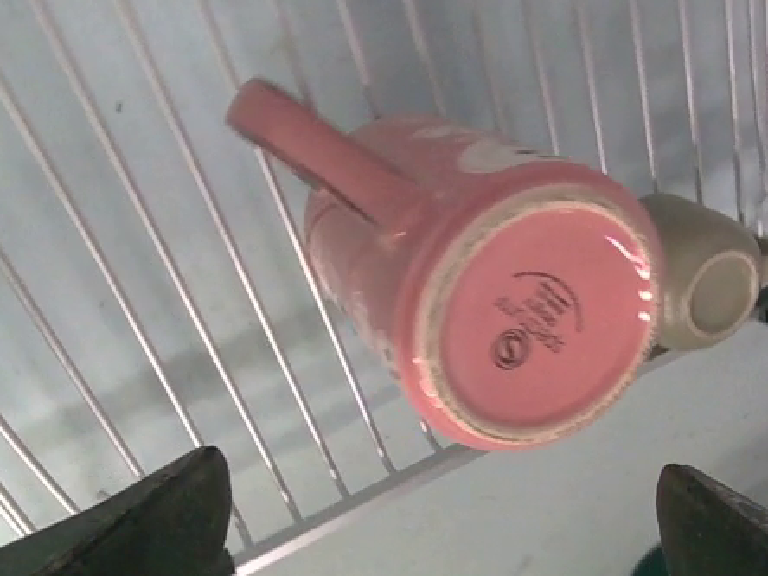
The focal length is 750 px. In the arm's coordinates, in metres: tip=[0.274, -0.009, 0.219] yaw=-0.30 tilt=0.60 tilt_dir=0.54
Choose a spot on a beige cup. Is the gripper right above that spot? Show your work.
Beige cup: pixel (720, 263)
Going straight down, the gripper lands at: (241, 249)
Offset right in the image: about 0.177 m
Offset up in the image: about -0.004 m
Image right, in the arm's axes = (cos(yaw), sin(yaw)) = (cos(-0.30), sin(-0.30)) = (0.955, -0.296)
Image up, in the arm's axes = (-sin(yaw), cos(yaw)) = (0.296, 0.955)
Move = offset right * image right + offset up * image up = 0.177 * (0.955, -0.296) + (-0.004) * (0.296, 0.955) = (0.168, -0.056) m
New position = tip + move = (0.274, -0.009) + (0.168, -0.056) = (0.442, -0.065) m
Distance to move = sqrt(0.168^2 + (-0.056)^2) = 0.177 m
Lined up (within 0.02 m)? 0.177 >= 0.02, so no
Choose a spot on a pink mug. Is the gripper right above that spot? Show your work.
Pink mug: pixel (481, 246)
Going straight down, the gripper lands at: (241, 249)
Offset right in the image: about 0.034 m
Offset up in the image: about 0.033 m
Image right, in the arm's axes = (cos(yaw), sin(yaw)) = (cos(-0.30), sin(-0.30)) = (0.955, -0.296)
Image up, in the arm's axes = (-sin(yaw), cos(yaw)) = (0.296, 0.955)
Move = offset right * image right + offset up * image up = 0.034 * (0.955, -0.296) + 0.033 * (0.296, 0.955) = (0.042, 0.021) m
New position = tip + move = (0.274, -0.009) + (0.042, 0.021) = (0.316, 0.012) m
Distance to move = sqrt(0.042^2 + 0.021^2) = 0.047 m
Lined up (within 0.02 m)? 0.047 >= 0.02, so no
